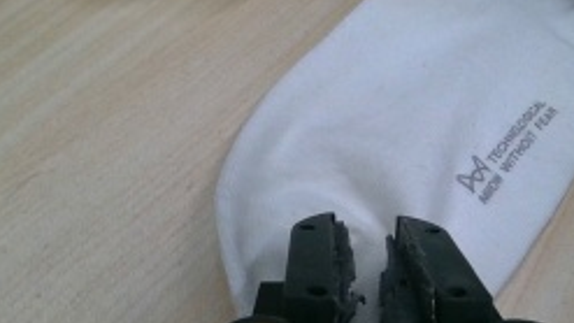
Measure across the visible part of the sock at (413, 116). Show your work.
Real span ≈ 7.5 cm
Edge pixels: (326, 37), (538, 231)
Span in pixels = √((538 - 326)² + (231 - 37)²) = 287 px
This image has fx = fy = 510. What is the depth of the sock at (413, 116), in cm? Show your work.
Depth = focal length · real span / span in pixels = 510 · 7.5 / 287 = 13.3 cm
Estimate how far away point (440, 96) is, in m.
0.131
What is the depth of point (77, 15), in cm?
13.5
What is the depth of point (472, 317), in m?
0.072
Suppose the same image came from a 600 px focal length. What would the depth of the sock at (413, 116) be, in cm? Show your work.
Depth = focal length · real span / span in pixels = 600 · 7.5 / 287 = 15.7 cm
